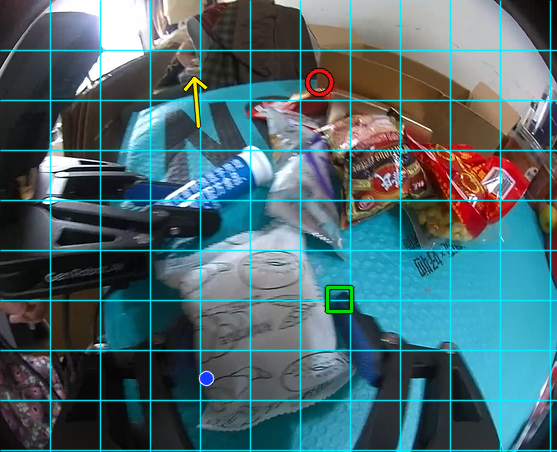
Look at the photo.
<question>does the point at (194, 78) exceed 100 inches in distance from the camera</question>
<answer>No</answer>
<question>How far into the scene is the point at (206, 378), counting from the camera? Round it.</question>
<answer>Approximately 3 inches</answer>
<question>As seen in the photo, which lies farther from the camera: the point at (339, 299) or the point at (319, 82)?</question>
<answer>The point at (319, 82)</answer>
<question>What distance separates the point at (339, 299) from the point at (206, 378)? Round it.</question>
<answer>Approximately 3 inches</answer>
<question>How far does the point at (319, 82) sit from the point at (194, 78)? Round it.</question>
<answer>Approximately 54 inches</answer>
